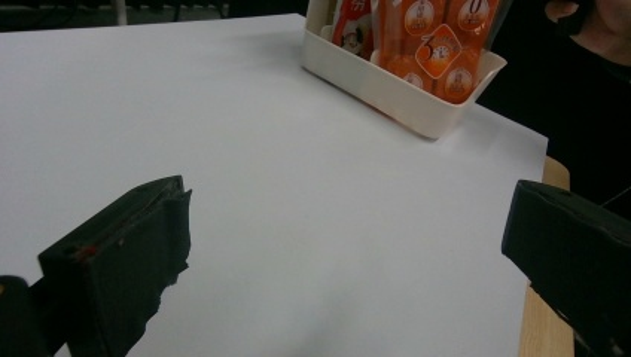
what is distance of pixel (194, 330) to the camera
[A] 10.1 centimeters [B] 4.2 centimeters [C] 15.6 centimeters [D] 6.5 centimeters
C
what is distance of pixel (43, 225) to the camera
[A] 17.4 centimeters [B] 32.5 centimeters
A
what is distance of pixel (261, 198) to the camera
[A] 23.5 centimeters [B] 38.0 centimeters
A
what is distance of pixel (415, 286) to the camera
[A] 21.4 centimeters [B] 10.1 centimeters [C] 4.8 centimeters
A
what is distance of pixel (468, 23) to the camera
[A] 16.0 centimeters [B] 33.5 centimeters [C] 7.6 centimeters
B
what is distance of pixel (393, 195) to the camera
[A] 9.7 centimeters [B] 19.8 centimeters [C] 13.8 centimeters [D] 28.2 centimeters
D
